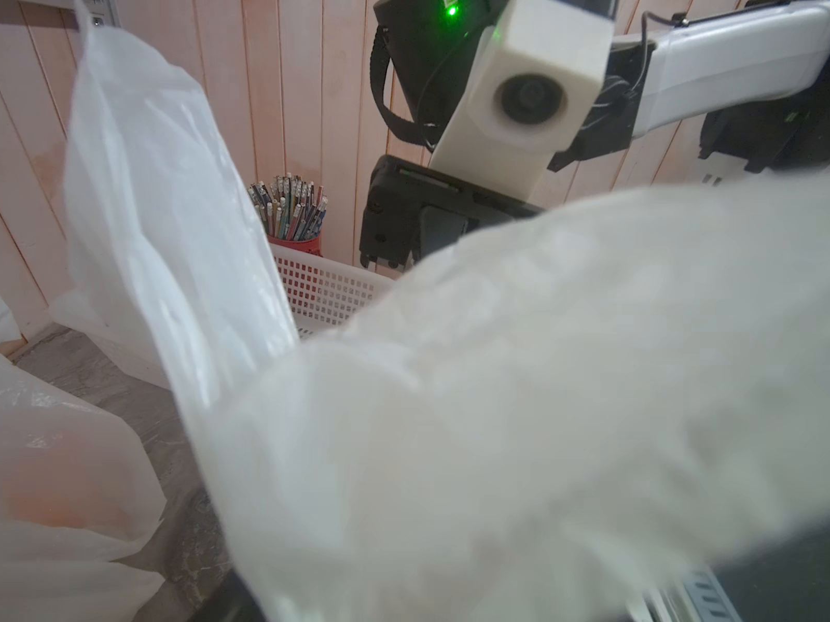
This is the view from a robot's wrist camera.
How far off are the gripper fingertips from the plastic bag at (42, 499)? Around 290 mm
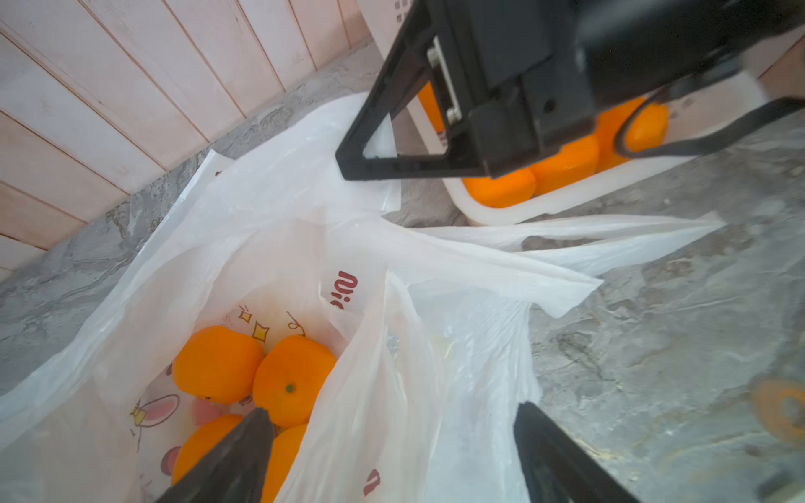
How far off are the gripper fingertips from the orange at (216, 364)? Around 226 mm
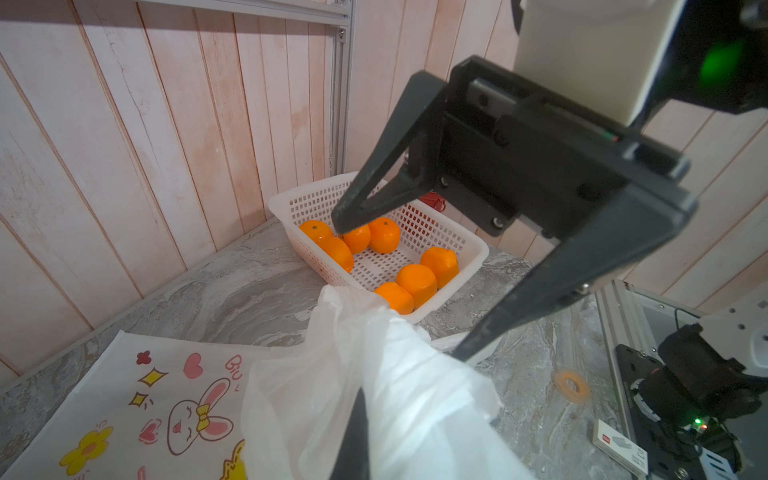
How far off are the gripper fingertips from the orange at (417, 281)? Around 365 mm
